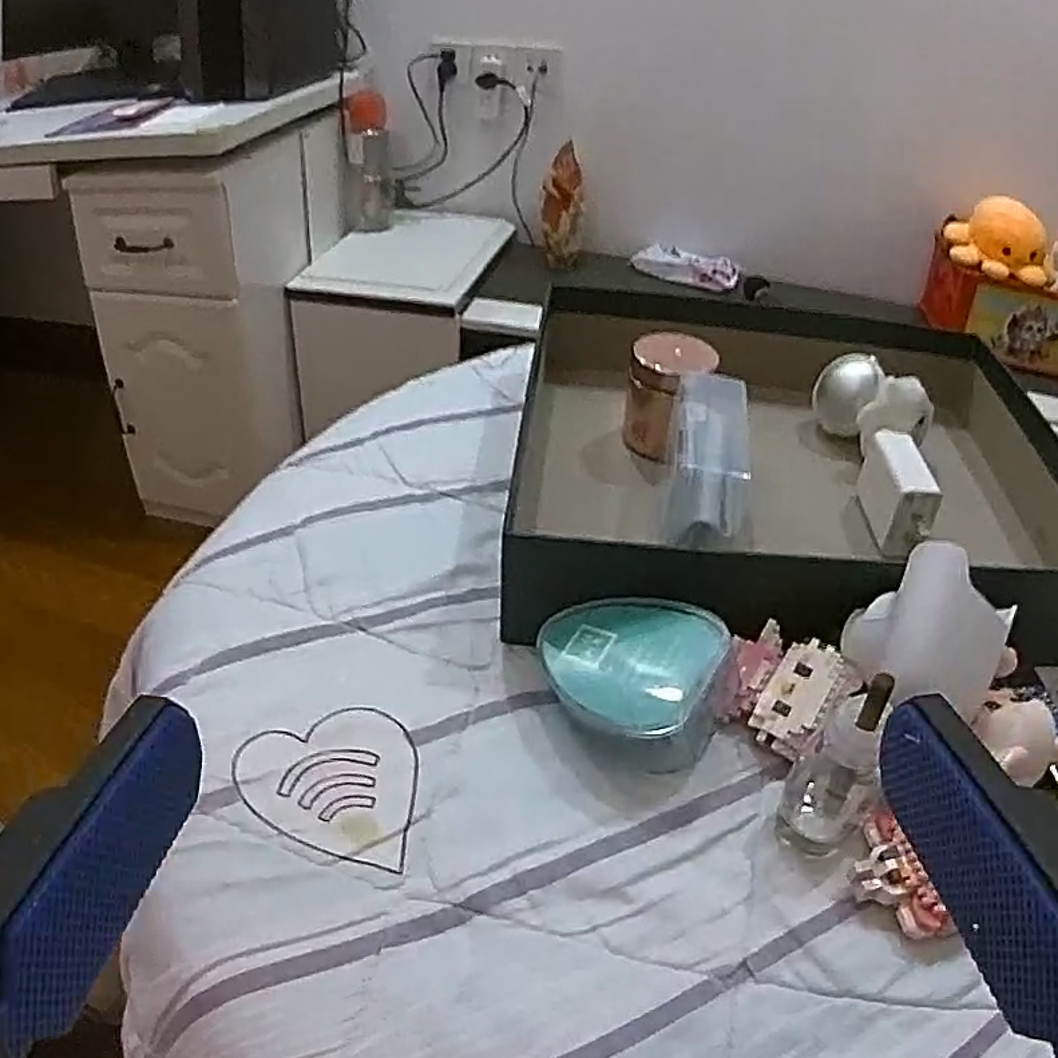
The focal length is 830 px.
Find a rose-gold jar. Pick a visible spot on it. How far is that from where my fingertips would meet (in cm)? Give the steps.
Where the fingertips would meet: pixel (530, 679), depth ~ 13.1 cm
Rose-gold jar: pixel (660, 353), depth ~ 41.2 cm
Ahead = object depth - fingertip depth = 41.2 - 13.1 = 28.1 cm
Right of the fingertips ~ 6.5 cm
Down from the fingertips ~ -9.1 cm
Straight-line distance = sqrt(ahead**2 + right**2 + down**2) = sqrt(28.1**2 + 6.5**2 + (-9.1)**2) = 30.2 cm
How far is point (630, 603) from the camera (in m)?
0.297
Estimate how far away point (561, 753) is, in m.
0.277
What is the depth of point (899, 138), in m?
1.304
